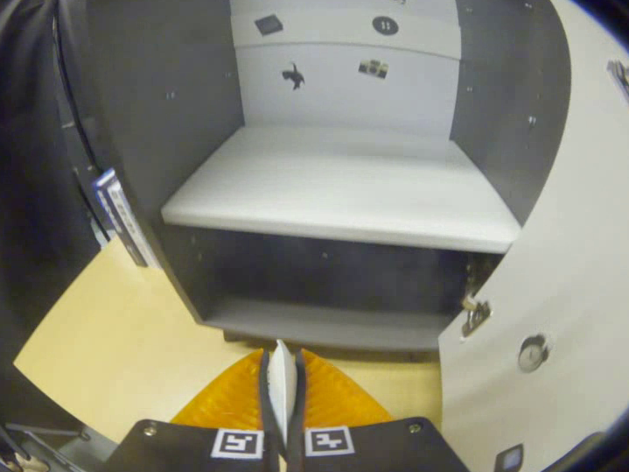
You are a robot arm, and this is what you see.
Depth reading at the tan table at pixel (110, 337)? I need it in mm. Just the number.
426
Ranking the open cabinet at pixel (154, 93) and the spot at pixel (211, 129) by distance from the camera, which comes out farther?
spot at pixel (211, 129)
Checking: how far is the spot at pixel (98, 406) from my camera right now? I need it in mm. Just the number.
304
